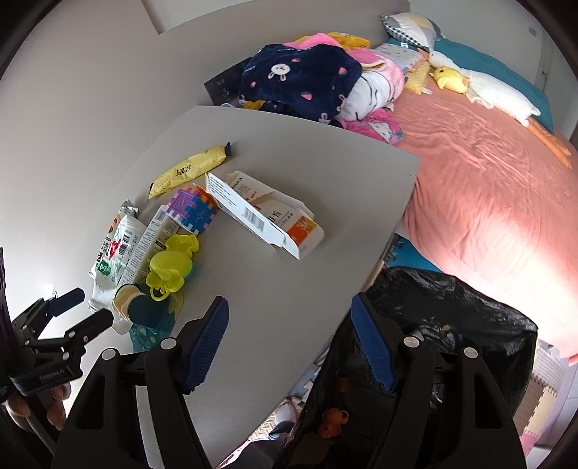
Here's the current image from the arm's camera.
### Looking at this photo, would you say the black trash bag at [452, 318] is nearer to the camera than the counter at [289, 274]?
No.

### Which object, point [146, 304] or point [241, 170], has more distance to the camera?
point [241, 170]

### Next, the distance between the counter at [289, 274] and the black trash bag at [452, 318]. (in centimeters) Roughly is fine. Leave out the unit.
31

